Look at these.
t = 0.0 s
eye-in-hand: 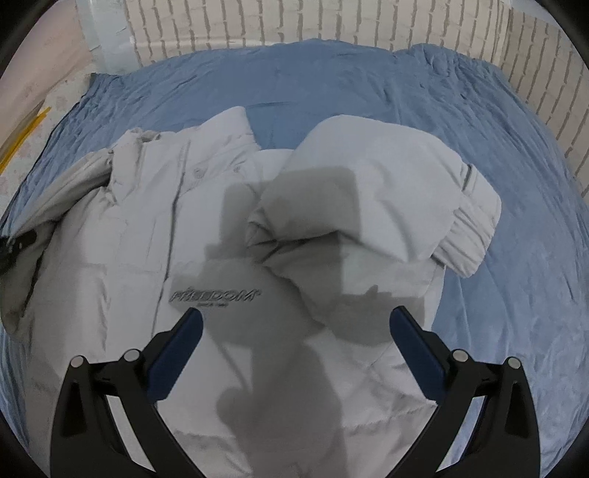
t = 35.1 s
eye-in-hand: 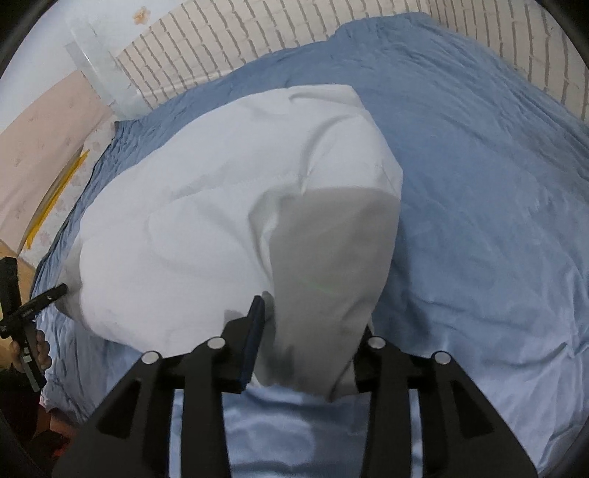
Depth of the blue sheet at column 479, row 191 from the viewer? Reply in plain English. Roughly 19.1 cm from the viewpoint.
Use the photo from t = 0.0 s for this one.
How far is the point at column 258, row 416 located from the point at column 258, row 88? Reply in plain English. Somewhere around 54.6 cm.
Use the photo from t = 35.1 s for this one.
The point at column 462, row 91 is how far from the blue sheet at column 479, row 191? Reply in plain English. It comes to 30.6 cm.
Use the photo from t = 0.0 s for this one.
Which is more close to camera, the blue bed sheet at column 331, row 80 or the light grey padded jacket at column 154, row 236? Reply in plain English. Should be the light grey padded jacket.
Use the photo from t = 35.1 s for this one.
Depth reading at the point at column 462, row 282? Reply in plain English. Close to 15.7 cm.
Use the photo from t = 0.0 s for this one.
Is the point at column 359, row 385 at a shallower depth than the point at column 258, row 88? yes
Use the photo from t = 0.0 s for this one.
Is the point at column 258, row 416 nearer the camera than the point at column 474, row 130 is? yes
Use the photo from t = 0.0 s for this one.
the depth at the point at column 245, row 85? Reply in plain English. About 42.6 cm from the camera.
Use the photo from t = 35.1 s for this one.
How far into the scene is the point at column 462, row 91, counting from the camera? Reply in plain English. It's roughly 29.4 cm from the lens.
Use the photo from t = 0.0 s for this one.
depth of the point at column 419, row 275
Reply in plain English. The point at column 419, row 275 sits about 13.3 cm away.
